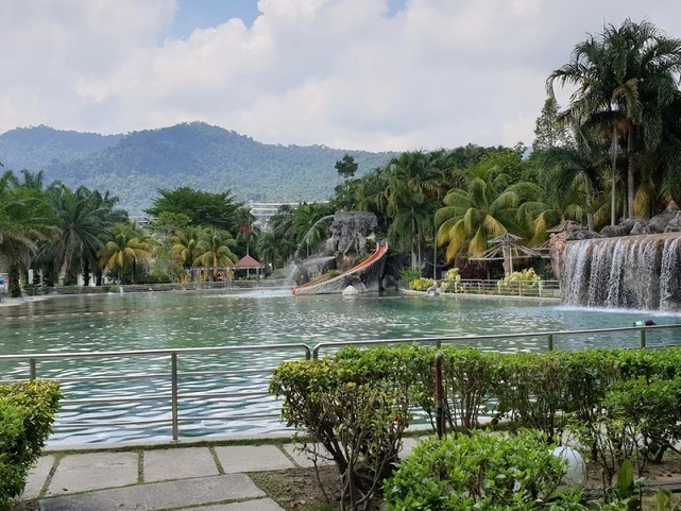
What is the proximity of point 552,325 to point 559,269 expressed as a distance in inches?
497

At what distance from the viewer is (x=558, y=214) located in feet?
136

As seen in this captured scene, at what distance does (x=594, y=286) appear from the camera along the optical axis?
28.1 meters

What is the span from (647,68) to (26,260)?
141 ft

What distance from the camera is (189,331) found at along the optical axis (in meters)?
20.5

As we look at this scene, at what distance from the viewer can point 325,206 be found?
71.6 m

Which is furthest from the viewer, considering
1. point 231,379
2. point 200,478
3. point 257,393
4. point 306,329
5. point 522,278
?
point 522,278

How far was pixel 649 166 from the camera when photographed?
3456cm

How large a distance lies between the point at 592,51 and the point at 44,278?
50.2 meters

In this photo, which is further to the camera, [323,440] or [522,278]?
[522,278]

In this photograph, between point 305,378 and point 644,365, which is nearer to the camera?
point 305,378

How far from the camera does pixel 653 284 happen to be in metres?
25.4

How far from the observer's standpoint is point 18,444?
140 inches

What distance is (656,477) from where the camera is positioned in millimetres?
4874

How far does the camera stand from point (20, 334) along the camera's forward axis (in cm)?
2159

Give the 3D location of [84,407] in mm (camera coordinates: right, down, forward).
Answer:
(-3817, 2265, 9842)

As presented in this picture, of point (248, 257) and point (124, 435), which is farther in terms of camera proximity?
point (248, 257)

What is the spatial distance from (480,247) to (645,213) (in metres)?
9.62

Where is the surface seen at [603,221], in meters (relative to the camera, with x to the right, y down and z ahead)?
(15.00, -1.94, 38.65)

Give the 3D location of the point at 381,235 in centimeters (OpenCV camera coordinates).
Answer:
(362, -177, 5891)

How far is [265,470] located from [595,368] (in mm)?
2614

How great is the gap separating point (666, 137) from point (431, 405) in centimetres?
3341

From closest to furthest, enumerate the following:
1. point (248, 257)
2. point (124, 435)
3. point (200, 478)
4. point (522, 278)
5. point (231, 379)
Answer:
point (200, 478), point (124, 435), point (231, 379), point (522, 278), point (248, 257)
